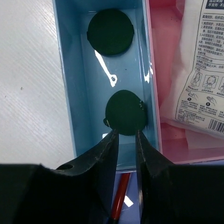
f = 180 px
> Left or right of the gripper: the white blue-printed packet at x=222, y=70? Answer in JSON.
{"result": "right"}
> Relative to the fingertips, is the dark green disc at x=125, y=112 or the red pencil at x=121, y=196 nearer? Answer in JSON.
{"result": "dark green disc"}
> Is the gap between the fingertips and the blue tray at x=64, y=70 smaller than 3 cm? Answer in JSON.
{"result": false}
